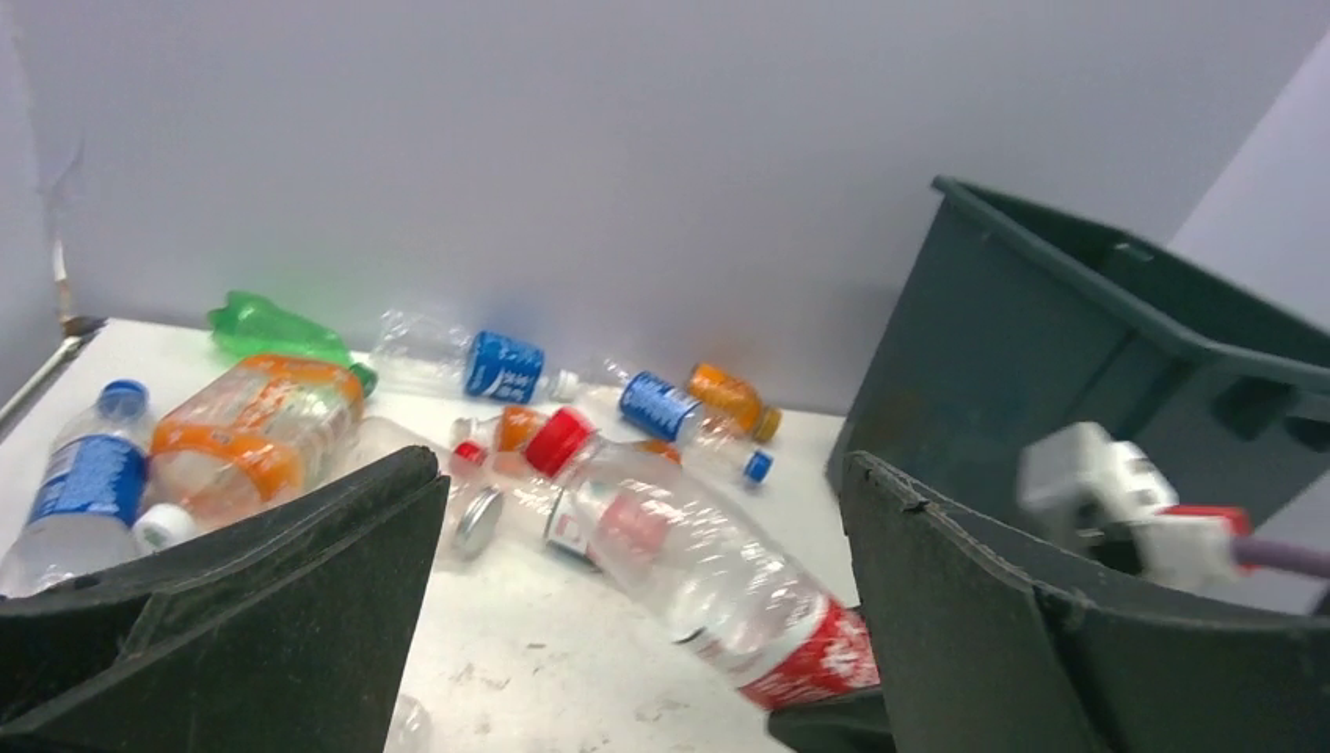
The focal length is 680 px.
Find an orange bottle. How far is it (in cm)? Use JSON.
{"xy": [717, 388], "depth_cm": 76.7}
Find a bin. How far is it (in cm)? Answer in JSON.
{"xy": [1059, 328], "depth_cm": 47.8}
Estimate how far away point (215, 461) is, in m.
0.463
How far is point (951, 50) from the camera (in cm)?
65.1
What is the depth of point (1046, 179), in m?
0.759
